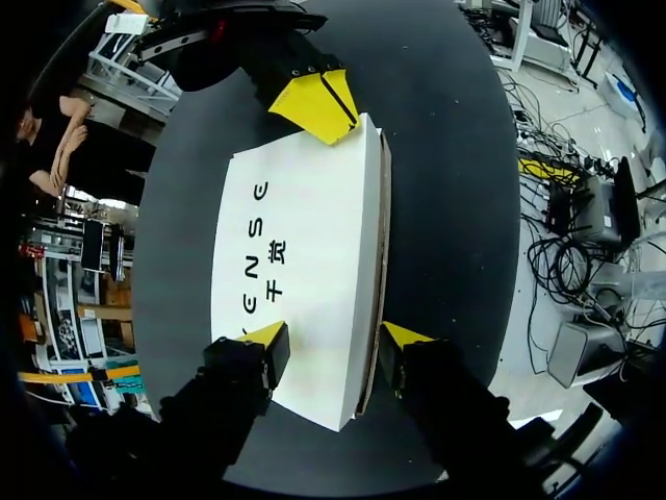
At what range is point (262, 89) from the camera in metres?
0.083

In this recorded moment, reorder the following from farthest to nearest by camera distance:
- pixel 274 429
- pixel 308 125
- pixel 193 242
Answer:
pixel 193 242 > pixel 274 429 > pixel 308 125

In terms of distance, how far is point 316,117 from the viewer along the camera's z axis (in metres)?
0.094

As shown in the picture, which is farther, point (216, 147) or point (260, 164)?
point (216, 147)

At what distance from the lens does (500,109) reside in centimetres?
13.1

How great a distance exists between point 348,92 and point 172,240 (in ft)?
1.081

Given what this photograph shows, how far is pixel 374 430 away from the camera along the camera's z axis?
14.2 centimetres

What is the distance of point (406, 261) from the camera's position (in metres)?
0.154

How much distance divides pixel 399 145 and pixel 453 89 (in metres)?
0.091

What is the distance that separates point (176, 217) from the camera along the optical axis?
280 millimetres

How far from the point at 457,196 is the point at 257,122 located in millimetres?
234

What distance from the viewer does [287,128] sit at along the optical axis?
20.7 centimetres

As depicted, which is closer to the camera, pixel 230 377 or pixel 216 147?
pixel 230 377

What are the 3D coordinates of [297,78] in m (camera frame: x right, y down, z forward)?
(-0.016, -0.071, 0.073)

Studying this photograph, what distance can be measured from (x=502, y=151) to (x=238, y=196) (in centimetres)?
21.5

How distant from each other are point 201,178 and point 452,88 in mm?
327

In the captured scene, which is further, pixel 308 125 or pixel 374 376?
pixel 374 376

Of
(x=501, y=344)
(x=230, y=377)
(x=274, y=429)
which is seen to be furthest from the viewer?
(x=274, y=429)

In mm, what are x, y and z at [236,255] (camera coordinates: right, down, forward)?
(-67, 7, 141)

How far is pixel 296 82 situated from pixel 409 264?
0.440ft

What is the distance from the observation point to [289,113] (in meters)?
0.091

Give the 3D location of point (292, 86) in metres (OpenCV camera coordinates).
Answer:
(-0.018, -0.068, 0.076)

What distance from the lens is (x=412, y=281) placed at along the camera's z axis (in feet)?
0.493
